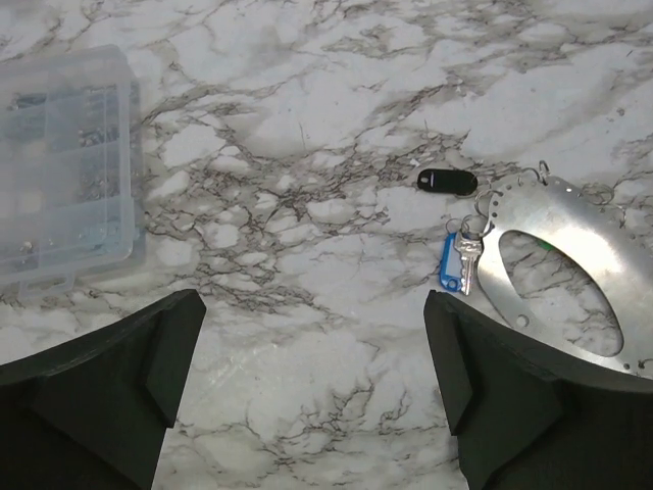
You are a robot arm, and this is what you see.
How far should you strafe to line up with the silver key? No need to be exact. 12 centimeters to the right
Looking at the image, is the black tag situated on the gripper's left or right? right
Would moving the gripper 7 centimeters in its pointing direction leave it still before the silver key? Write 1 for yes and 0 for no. 1
